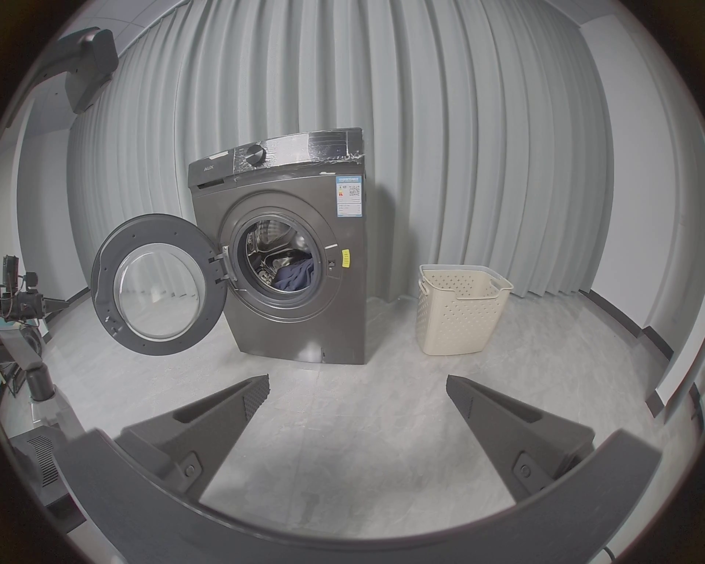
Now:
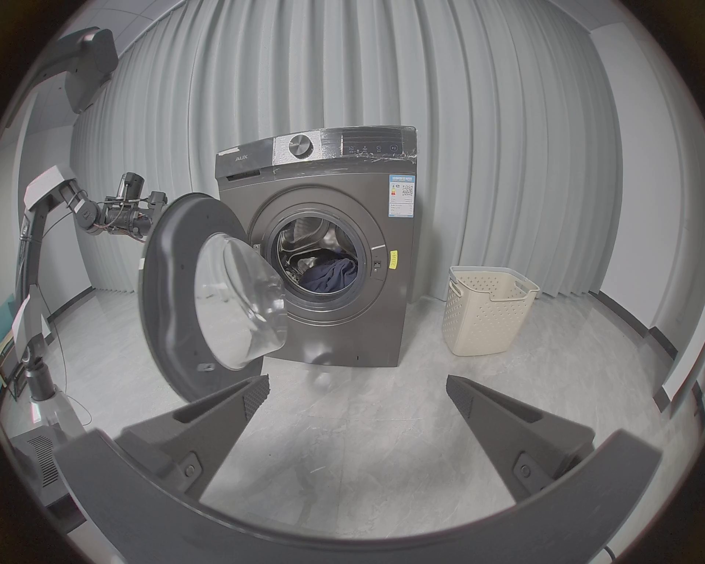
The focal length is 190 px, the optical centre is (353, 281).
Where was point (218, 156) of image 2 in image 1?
[190, 167]
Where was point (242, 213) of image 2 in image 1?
[208, 220]
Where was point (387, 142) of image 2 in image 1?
[333, 145]
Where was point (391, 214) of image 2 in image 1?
[340, 214]
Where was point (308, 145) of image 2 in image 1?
[262, 154]
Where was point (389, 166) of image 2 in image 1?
[335, 168]
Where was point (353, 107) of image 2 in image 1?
[325, 111]
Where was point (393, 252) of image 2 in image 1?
[345, 251]
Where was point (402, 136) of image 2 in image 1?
[346, 138]
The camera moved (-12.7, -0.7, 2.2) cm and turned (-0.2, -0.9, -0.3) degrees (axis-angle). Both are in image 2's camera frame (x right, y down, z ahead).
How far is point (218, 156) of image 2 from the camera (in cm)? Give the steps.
Same point in image 1: (190, 167)
Lens distortion: too large to triangulate
Depth ≈ 43.5 cm
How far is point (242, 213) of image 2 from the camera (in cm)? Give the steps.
Same point in image 1: (208, 220)
Lens distortion: too large to triangulate
Depth ≈ 51.5 cm
